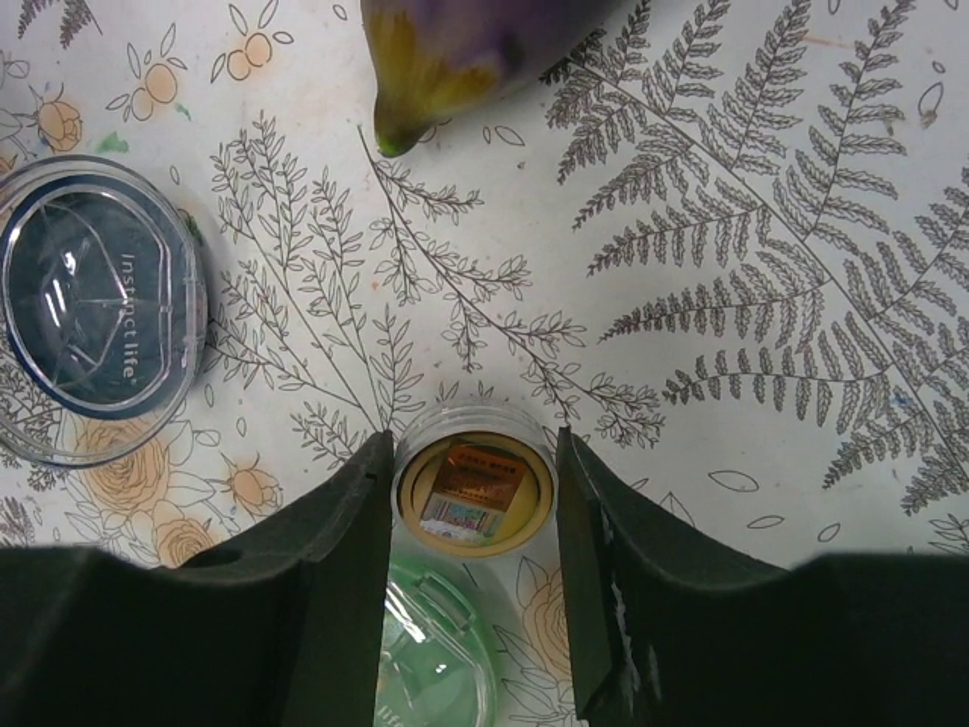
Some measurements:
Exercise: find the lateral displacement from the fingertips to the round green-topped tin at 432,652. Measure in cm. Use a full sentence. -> The side offset from the fingertips to the round green-topped tin at 432,652 works out to 1.3 centimeters left.
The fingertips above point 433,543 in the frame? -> Yes.
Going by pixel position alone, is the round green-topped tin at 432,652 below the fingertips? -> Yes.
